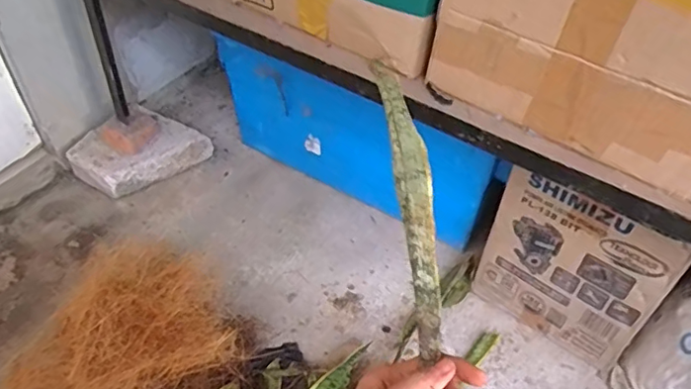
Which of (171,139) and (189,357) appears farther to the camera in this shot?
(171,139)

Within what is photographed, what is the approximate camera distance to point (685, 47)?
50.1 cm

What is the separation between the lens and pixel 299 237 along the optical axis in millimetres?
1050

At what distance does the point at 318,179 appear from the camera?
45.03 inches

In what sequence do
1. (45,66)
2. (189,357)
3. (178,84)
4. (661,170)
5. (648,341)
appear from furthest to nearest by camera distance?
(178,84) > (45,66) > (648,341) > (189,357) > (661,170)

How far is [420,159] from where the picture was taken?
41.8 cm

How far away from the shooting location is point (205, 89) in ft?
4.465

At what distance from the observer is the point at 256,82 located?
3.450 ft

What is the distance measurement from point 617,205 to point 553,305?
12.47 inches

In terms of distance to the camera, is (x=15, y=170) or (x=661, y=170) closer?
(x=661, y=170)

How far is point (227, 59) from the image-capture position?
1.085 m

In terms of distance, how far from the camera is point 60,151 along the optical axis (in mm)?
1145

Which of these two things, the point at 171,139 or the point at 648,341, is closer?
the point at 648,341

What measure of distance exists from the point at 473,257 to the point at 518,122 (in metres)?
0.379

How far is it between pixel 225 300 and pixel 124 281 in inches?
7.05

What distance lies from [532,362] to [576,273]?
0.579 feet

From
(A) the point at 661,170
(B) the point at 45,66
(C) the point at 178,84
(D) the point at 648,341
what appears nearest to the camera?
(A) the point at 661,170

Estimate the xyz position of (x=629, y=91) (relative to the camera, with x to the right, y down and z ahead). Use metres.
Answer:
(0.260, -0.094, 0.550)

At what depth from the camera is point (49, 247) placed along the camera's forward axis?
1.039m

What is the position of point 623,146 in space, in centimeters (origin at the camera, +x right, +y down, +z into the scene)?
(26.9, -4.5, 57.7)

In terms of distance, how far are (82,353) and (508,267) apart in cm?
65.2

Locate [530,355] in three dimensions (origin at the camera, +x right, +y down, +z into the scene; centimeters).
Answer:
(28.7, 25.5, 88.9)

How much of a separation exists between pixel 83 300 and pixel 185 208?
342 millimetres
